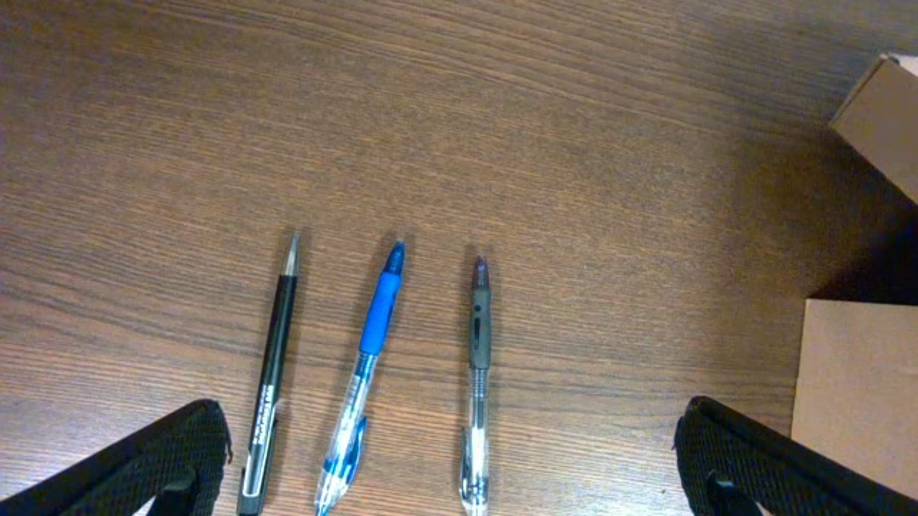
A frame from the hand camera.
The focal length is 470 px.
In the end effector's own frame, reaching the grey pen at pixel <474, 473> takes a move of 0.007 m right, 0.127 m down and 0.091 m forward.
Horizontally, the blue pen at pixel <342, 457> is offset from the gripper to the left.
Looking down the gripper's axis, the fingertips are behind the black pen at pixel <253, 486> by 0.079 m.
In the pointing direction, the distance still to close between the jaws and the blue pen at pixel <342, 457> is 0.090 m.
Relative to where the jaws point in the wrist view, the black pen at pixel <253, 486> is 0.122 m down.
Measured sideways from the fingers, the position of the black pen at pixel <253, 486> is 0.098 m left.
